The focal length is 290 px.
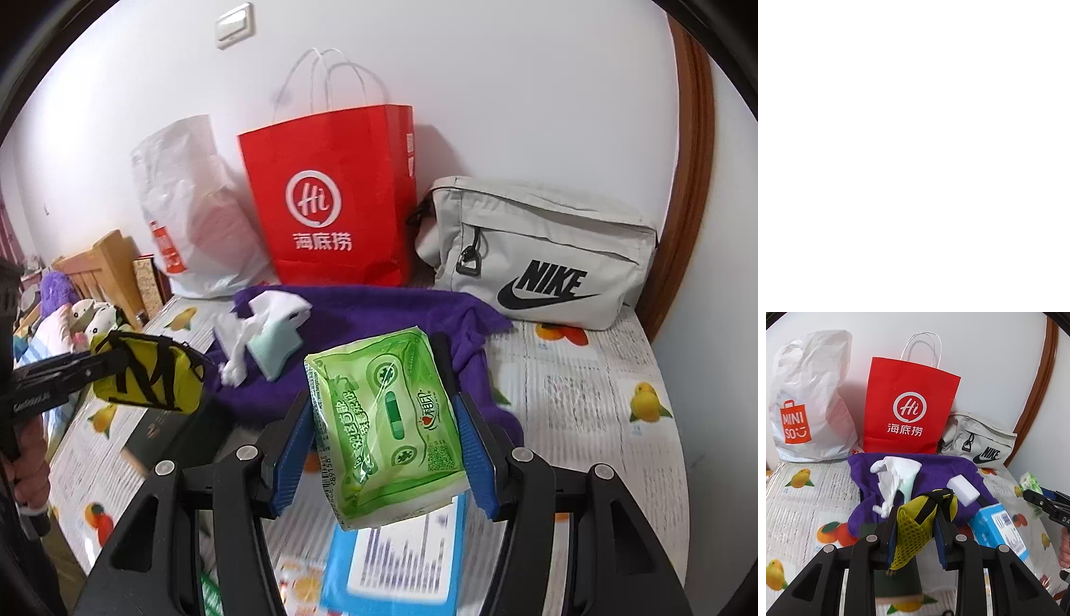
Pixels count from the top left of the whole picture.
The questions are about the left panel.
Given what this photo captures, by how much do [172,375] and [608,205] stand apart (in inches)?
20.78

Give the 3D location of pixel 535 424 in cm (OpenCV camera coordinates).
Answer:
(15.6, 10.6, 26.2)

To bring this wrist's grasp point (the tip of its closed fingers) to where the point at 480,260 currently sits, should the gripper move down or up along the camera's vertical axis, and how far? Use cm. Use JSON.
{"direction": "up", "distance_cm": 11.4}

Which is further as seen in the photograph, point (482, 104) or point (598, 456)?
point (482, 104)

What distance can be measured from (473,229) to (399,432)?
12.17 inches

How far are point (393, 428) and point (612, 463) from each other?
10.94 inches

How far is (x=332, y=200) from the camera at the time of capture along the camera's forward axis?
358 mm

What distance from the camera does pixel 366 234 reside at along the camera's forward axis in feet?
1.245

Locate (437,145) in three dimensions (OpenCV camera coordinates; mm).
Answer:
(82, -273, 387)

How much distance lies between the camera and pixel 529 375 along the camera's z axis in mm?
311

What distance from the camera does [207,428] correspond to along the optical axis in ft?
0.802

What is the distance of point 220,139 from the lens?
1.418 ft

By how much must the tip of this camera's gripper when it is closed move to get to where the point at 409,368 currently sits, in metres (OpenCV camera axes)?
(0.008, -0.019, -0.022)

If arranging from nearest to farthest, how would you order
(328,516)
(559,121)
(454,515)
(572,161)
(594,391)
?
(454,515), (328,516), (594,391), (559,121), (572,161)

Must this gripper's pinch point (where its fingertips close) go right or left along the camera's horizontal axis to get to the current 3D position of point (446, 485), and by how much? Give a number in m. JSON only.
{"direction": "right", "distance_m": 0.021}

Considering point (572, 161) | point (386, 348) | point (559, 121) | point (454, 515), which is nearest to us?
point (386, 348)

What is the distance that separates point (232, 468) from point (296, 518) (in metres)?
0.201

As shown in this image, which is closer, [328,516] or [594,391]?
[328,516]

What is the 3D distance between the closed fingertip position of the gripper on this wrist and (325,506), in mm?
166

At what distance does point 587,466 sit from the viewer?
0.212 meters

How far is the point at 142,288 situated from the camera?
2.413 feet

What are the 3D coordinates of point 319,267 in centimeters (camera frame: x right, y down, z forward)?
(-10.2, -8.3, 44.1)

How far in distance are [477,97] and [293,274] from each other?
41.0cm

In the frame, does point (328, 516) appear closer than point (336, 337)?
Yes

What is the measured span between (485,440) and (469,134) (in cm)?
43.7

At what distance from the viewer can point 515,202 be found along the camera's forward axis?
0.307 metres

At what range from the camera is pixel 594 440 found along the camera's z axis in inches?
9.15
